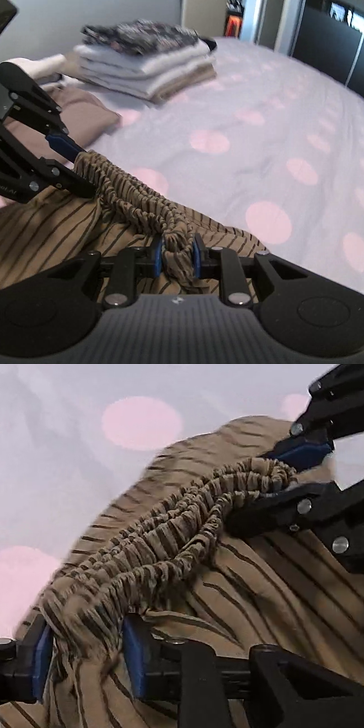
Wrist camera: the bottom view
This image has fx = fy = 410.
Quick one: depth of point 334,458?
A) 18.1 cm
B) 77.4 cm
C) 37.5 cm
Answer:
C)
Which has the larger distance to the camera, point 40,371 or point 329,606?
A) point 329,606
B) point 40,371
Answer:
B)
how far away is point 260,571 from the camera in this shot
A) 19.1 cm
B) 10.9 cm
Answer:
A)
